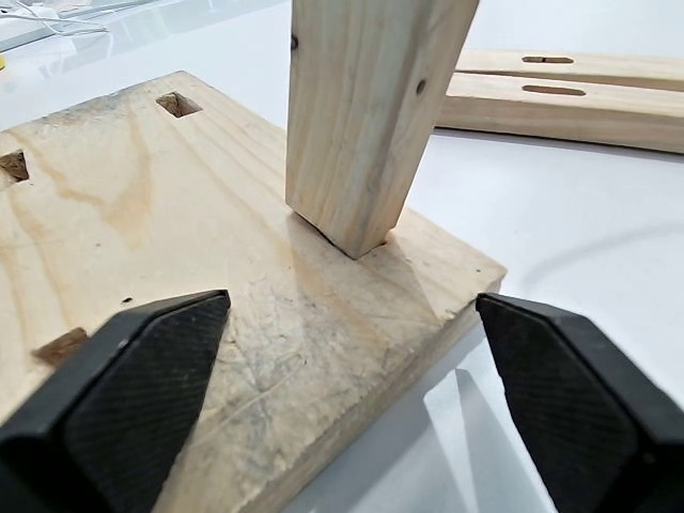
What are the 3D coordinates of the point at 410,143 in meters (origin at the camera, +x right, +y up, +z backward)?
(0.016, 0.036, -0.085)

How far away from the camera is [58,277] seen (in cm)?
10.9

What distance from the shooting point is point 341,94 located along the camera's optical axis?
0.269 ft

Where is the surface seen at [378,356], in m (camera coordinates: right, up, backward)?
(0.008, -0.020, -0.086)

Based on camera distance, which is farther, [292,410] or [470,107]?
[470,107]

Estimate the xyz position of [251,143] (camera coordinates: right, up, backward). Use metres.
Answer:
(-0.048, 0.067, -0.160)

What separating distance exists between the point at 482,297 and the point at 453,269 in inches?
0.66

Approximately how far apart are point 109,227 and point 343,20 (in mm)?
110

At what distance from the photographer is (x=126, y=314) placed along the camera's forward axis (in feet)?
0.223

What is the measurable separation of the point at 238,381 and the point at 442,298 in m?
0.062

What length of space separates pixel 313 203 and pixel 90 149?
13.3 centimetres

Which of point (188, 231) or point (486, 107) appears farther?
point (486, 107)

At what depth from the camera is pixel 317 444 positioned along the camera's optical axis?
7.7cm

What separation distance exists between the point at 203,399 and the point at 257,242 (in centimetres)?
5.6

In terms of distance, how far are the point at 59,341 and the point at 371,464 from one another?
9.9 centimetres

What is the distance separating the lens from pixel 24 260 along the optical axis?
0.114 metres

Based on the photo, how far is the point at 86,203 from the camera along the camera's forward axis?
0.133 m

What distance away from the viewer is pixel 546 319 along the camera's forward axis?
68 mm

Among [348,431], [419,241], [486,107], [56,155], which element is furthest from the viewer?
[486,107]

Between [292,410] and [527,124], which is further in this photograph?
[527,124]

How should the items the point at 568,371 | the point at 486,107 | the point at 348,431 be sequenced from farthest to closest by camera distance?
the point at 486,107 → the point at 348,431 → the point at 568,371

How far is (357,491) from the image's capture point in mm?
93

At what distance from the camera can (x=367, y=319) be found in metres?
0.093
